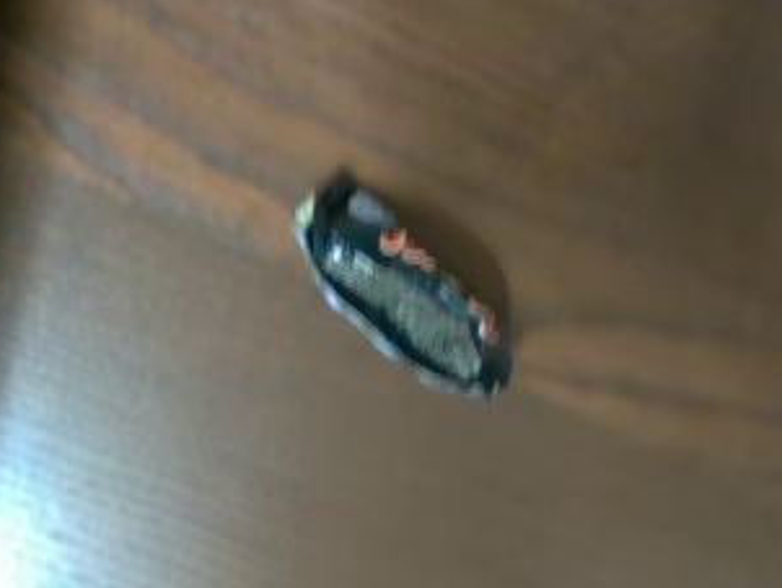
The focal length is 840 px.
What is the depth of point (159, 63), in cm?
25.6
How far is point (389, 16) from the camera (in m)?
0.260
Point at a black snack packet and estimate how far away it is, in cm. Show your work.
Position in the image: (394, 291)
Opposite edges: (304, 203), (495, 389)
Span in the image = √((495 - 304)² + (389 - 203)²) = 267 px
True span ≈ 8.2 cm
Depth = focal length × true span / span in the image = 840 × 8.2 / 267 = 25.8 cm
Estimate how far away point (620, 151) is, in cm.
27.4
